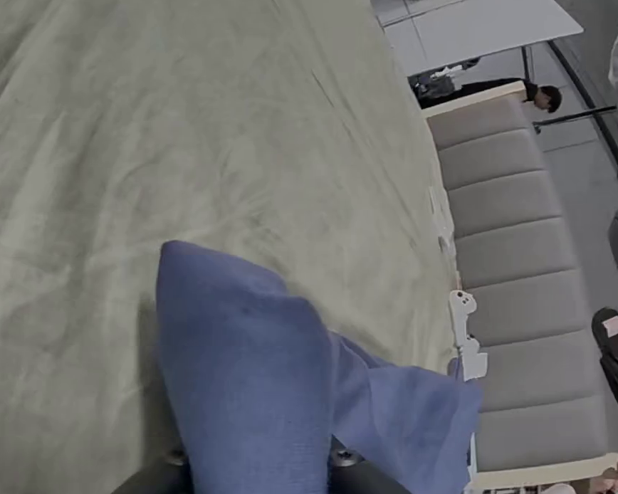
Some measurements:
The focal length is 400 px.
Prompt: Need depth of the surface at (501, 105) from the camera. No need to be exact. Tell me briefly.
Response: It's roughly 1.2 m from the lens.

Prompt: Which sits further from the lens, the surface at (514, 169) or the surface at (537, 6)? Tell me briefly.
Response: The surface at (537, 6) lies farther out.

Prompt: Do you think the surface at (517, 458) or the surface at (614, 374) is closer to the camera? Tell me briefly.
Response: Pretty sure it's the surface at (614, 374).

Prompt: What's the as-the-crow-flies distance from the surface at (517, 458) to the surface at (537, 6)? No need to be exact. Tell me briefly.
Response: 3.4 m

